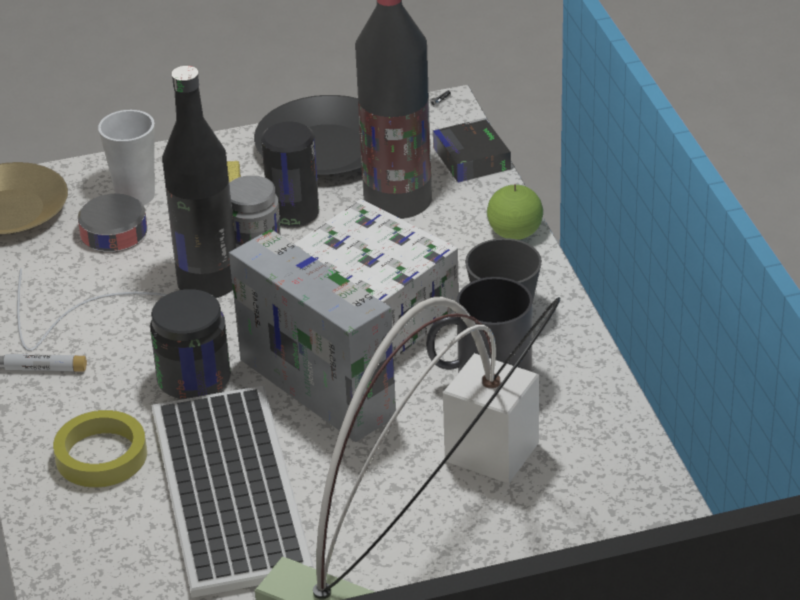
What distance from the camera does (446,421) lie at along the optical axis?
2.40 meters

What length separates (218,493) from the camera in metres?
2.38

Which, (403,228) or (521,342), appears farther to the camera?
(403,228)

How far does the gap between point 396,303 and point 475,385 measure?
0.20 m

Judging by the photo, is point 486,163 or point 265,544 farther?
point 486,163

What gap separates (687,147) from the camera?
8.677 ft

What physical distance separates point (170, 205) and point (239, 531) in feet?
1.51

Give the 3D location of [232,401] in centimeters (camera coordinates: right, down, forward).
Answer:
(-19.0, 11.5, 250.3)

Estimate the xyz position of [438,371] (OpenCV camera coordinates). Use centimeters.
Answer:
(4.5, 8.3, 255.8)

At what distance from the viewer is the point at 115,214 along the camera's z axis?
2.76 meters

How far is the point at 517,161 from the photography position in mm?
4272

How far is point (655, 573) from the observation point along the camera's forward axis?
5.785 feet

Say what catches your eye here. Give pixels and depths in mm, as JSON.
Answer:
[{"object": "cup", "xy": [130, 153], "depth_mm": 2771}]

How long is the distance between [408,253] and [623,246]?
476 millimetres

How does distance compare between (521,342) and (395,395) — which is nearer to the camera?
(521,342)

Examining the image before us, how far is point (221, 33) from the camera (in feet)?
15.35

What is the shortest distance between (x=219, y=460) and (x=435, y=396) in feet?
0.87

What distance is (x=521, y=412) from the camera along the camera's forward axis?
2.38 m
